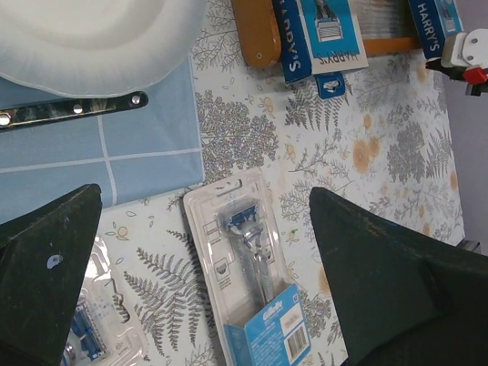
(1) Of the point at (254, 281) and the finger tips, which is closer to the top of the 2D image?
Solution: The finger tips.
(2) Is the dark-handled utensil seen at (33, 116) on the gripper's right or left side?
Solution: Left.
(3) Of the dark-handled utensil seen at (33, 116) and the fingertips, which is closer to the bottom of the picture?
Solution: The fingertips.
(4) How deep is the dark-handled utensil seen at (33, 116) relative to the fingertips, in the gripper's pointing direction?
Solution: 0.077 metres.
